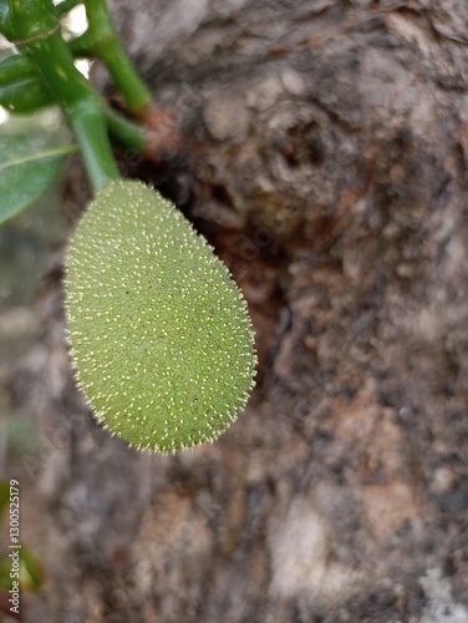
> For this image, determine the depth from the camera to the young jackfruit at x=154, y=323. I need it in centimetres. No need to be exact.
25 cm
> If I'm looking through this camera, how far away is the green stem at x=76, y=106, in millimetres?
289 mm
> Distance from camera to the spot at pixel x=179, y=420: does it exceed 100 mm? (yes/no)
Yes
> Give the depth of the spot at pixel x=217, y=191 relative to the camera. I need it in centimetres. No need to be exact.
29 cm
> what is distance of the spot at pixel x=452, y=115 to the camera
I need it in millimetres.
275 mm
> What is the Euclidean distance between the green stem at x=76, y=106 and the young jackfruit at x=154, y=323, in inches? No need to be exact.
3 in
